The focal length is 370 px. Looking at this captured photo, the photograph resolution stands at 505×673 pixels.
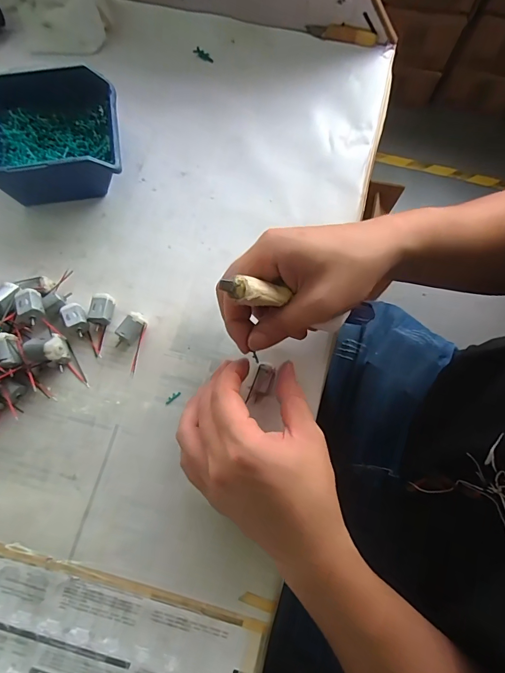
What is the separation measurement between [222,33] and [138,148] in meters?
0.182

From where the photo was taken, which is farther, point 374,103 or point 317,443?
point 374,103

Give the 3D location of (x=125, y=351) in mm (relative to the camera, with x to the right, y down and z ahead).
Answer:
(-115, 15, 340)

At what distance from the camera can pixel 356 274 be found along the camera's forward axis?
0.246 m

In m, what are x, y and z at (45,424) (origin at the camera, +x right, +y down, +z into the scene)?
(-0.176, 0.075, 0.317)

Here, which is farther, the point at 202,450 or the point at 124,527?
the point at 124,527

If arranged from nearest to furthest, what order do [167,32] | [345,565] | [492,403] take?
[345,565] < [492,403] < [167,32]

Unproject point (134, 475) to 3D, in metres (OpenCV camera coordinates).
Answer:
(-0.096, 0.114, 0.302)

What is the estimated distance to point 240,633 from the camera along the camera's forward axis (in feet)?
0.884

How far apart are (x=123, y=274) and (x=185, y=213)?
86 mm

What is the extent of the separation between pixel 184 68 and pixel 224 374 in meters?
0.379

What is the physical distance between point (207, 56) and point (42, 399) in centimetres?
41.4

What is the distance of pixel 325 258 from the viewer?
24.3cm

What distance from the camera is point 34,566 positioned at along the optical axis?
282 millimetres

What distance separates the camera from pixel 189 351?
338 mm

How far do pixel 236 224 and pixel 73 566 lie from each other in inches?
12.81

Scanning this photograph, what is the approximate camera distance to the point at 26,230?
378mm

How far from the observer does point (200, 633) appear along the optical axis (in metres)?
0.269

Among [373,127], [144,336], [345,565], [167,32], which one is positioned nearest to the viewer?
[345,565]

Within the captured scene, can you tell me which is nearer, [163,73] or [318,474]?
[318,474]

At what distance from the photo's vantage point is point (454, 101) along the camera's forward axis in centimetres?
139.0

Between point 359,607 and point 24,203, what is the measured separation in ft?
1.467

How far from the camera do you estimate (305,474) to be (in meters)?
0.238
